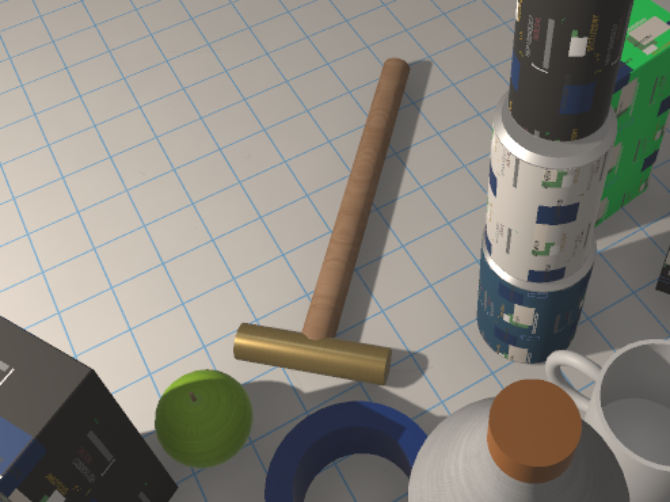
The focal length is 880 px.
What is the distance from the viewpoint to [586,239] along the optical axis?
518 mm

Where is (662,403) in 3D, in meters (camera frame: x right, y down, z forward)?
(0.226, 0.105, 0.601)

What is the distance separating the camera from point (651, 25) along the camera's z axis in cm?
56.6

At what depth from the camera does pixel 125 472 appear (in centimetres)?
53.9

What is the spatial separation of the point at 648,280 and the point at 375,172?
0.23 m

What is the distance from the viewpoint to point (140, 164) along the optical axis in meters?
0.77

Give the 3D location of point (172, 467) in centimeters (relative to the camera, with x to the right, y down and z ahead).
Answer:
(-11.0, 14.7, 62.2)

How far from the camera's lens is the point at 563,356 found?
0.56 meters

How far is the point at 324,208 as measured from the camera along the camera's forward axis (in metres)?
0.73

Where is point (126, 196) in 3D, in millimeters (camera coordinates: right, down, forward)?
(-175, -47, 756)

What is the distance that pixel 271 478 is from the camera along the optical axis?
1.837 ft

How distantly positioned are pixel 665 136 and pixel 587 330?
0.21 meters

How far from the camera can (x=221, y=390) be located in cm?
58.8

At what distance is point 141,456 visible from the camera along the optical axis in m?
0.55
